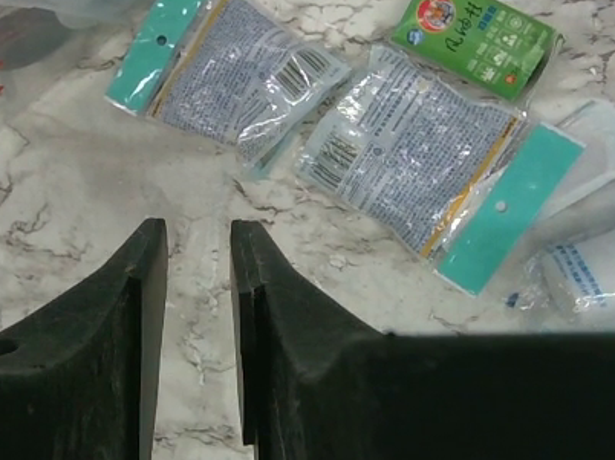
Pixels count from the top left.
Looking at the green box, how wide is it? 3.3 cm.
How far is the green box from me, looking through this camera? 23.9 cm.
How long is the green box in reality? 5.7 cm.
